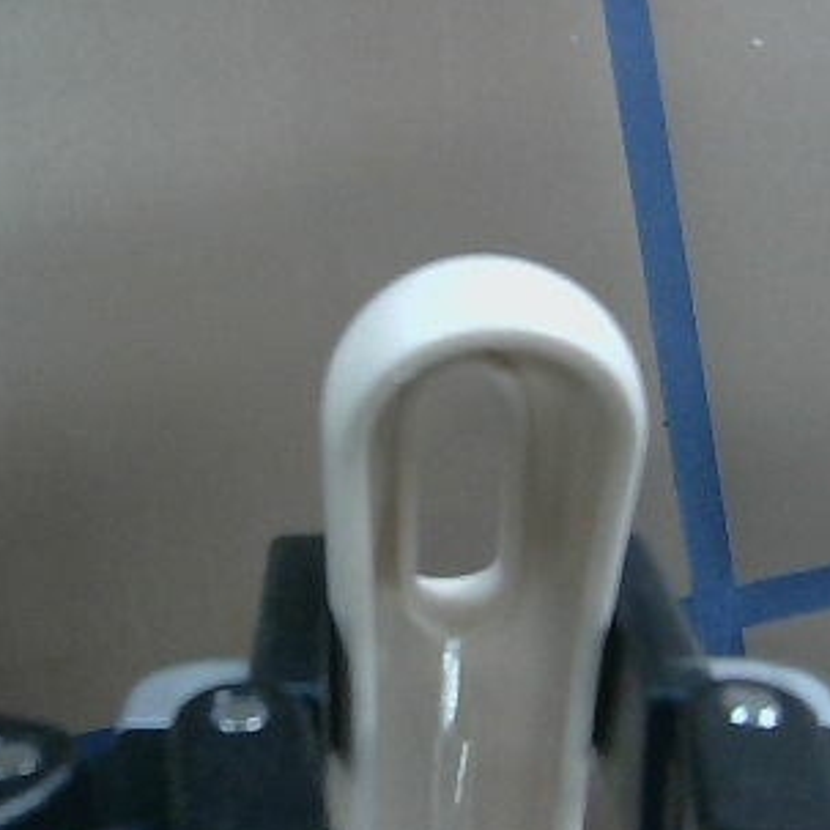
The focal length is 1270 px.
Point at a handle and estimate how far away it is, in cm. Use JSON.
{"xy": [456, 784], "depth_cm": 16.3}
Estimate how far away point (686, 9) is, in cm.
26.5
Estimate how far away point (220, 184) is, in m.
0.255
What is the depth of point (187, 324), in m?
0.255
